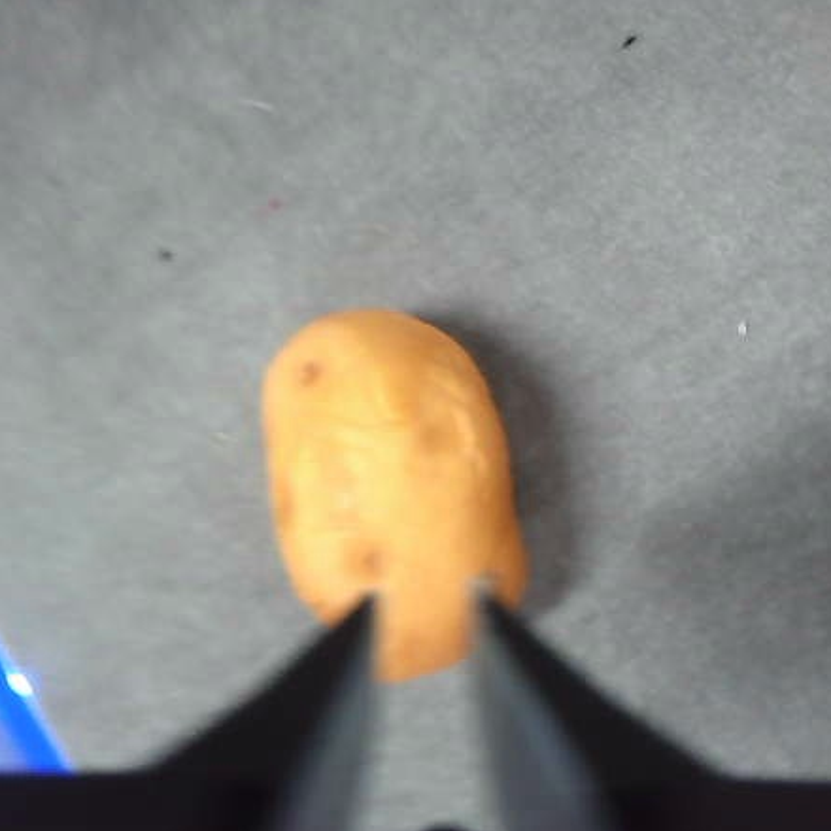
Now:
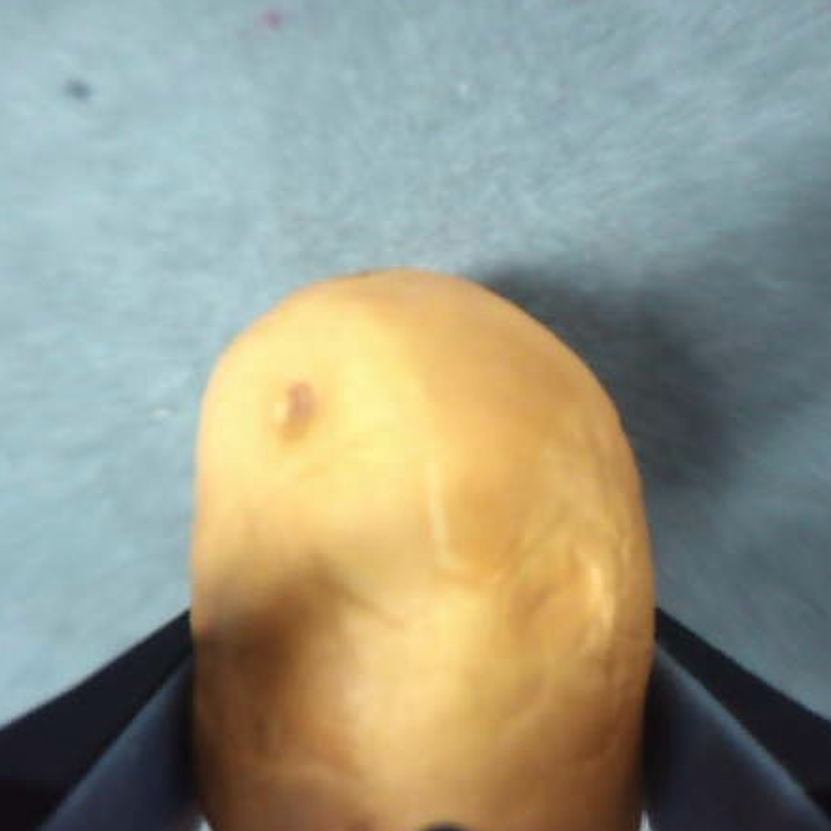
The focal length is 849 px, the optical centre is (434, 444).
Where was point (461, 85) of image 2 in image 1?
[381, 226]
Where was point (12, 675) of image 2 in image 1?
[133, 621]
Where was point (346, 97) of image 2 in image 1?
[317, 240]
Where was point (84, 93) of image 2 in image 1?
[169, 256]
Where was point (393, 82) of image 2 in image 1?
[343, 228]
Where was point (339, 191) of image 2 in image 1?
[318, 291]
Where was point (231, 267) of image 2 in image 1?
[258, 342]
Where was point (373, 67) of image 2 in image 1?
[331, 222]
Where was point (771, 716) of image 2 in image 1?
on the gripper
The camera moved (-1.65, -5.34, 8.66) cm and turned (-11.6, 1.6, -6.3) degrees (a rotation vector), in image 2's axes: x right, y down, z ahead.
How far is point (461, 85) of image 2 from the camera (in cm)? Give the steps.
Match in image 1: (381, 226)
Lens distortion: small
With the camera's turn undone = (381, 226) rotated by (11.6, -1.6, 6.3) degrees = (388, 23)
Parallax in x = 388 - 461 = -73 px
Pixels from centre = 388 - 434 = -46 px
Depth = (focal length * move right - pixels from centre * move ahead) / parallax = (849 * (-1.65) - (-46) * 8.66) / (-73) = (-1400.85 - (-398.36)) / (-73) = -1002.49 / (-73) = 13.7 cm
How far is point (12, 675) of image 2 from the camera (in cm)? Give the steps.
Match in image 1: (133, 621)
Lens distortion: small
With the camera's turn undone = (133, 621) rotated by (11.6, -1.6, 6.3) degrees = (103, 413)
Parallax in y = 413 - 675 = -262 px
Pixels from centre = 413 - 444 = -31 px
Depth = (focal length * move down - pixels from centre * move ahead) / parallax = (849 * (-5.34) - (-31) * 8.66) / (-262) = (-4533.66 - (-268.46)) / (-262) = -4265.2 / (-262) = 16.3 cm
